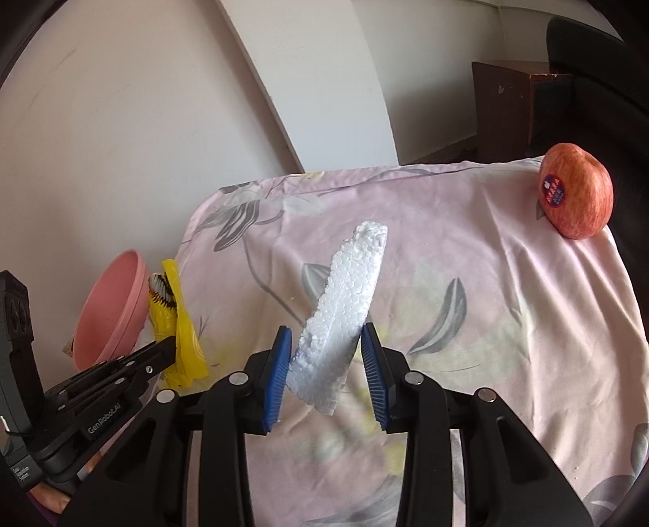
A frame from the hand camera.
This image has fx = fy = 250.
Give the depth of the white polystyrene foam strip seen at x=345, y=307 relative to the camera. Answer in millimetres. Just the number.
122
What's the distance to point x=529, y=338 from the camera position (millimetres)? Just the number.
119
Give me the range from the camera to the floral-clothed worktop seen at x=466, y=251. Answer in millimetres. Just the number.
175
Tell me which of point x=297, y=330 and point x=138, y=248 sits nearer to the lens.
point x=297, y=330
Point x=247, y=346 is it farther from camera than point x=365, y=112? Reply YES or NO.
NO
